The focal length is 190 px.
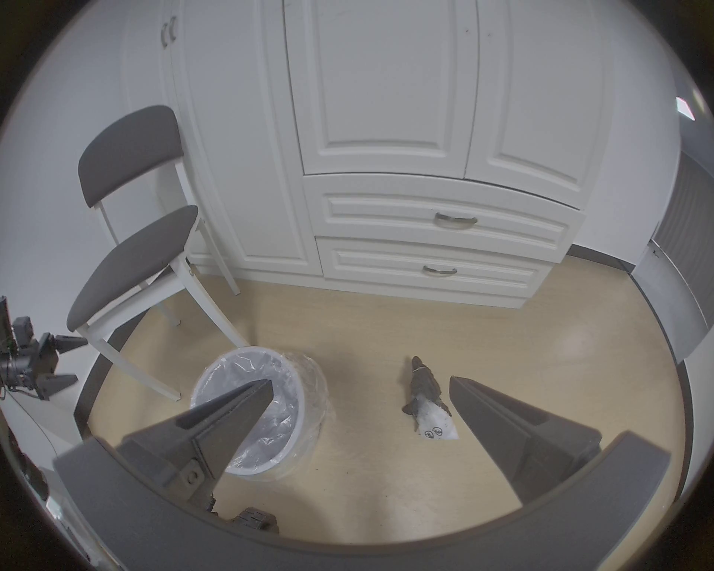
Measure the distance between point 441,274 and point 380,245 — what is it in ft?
0.739

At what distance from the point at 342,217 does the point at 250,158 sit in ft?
1.036

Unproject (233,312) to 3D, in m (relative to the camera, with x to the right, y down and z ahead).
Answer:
(-0.515, 0.111, 0.714)

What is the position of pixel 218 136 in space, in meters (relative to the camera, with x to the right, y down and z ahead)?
(-0.397, -0.428, 0.385)

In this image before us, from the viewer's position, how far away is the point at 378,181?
1.398ft

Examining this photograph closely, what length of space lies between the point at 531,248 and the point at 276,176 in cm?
75.4

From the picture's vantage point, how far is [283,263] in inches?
27.80

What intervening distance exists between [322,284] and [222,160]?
1.847 feet

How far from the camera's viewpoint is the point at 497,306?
661 mm

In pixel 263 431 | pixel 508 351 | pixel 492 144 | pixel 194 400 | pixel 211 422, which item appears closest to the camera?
pixel 211 422

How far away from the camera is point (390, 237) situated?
1.736ft

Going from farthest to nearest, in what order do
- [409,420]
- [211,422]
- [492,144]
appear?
1. [409,420]
2. [492,144]
3. [211,422]

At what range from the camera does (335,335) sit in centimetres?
63.0

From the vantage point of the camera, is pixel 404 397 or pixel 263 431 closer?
pixel 263 431

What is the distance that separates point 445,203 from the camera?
1.393ft

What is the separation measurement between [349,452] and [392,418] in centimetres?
14.1

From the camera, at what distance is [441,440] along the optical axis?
38.3cm

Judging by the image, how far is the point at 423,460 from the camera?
1.164 ft

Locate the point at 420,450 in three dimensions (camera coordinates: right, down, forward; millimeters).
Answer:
(156, 405, 373)

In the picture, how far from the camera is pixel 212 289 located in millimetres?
819

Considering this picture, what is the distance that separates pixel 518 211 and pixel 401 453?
2.200 feet

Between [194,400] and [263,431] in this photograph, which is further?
[263,431]
